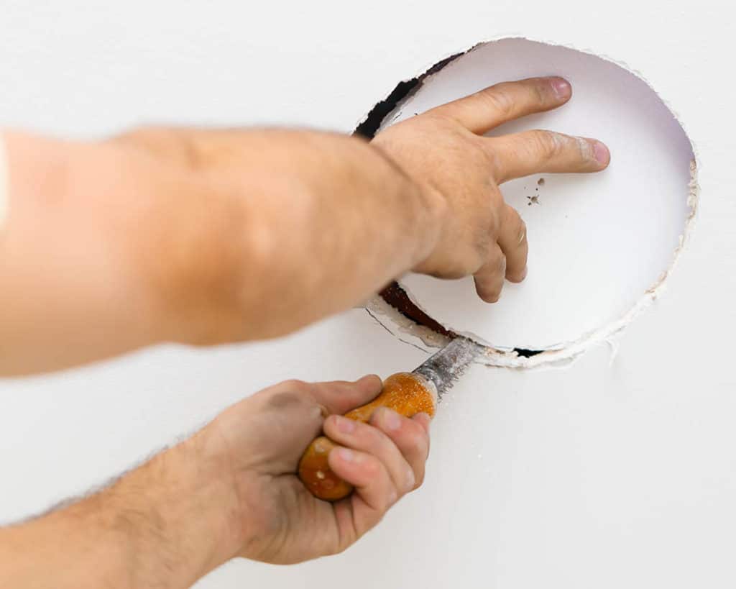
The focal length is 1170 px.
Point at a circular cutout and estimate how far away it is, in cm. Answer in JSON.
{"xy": [570, 211], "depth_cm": 93.6}
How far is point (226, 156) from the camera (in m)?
0.610
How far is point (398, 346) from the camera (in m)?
0.978
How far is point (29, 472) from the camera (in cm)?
104.0
